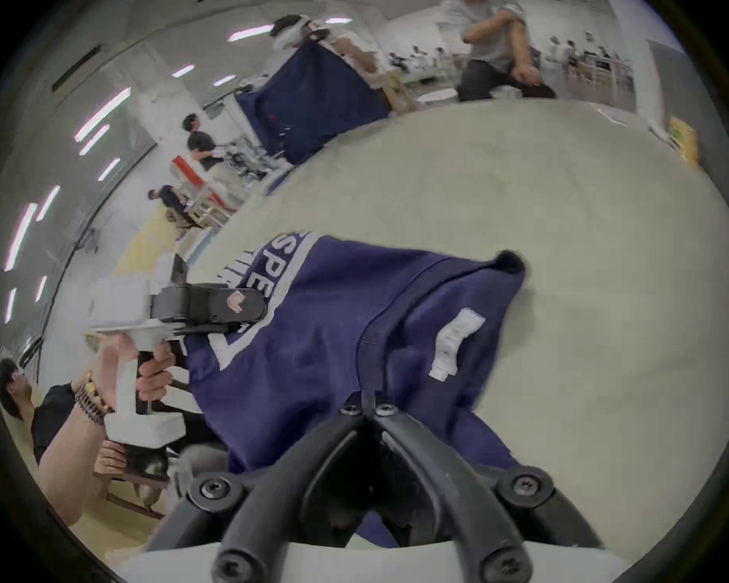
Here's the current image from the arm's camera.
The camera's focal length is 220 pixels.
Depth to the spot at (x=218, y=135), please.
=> 3.159 m
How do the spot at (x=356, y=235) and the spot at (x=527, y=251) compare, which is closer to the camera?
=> the spot at (x=527, y=251)
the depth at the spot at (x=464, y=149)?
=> 0.358 m
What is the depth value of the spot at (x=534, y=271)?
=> 0.177 m
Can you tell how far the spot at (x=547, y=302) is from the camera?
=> 0.156 m
